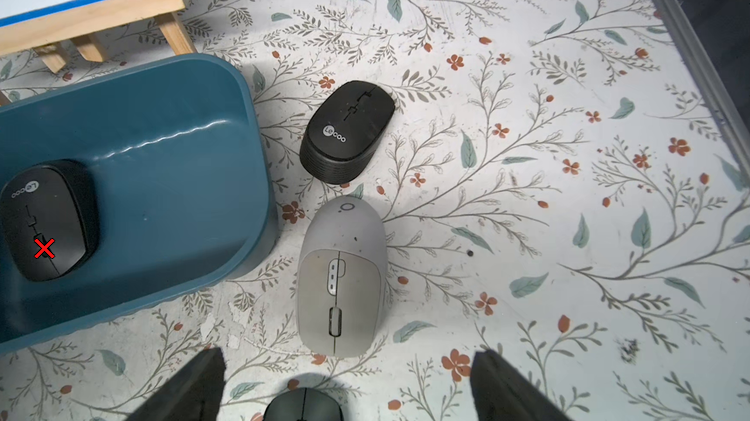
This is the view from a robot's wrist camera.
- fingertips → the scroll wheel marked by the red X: 26.6 centimetres.
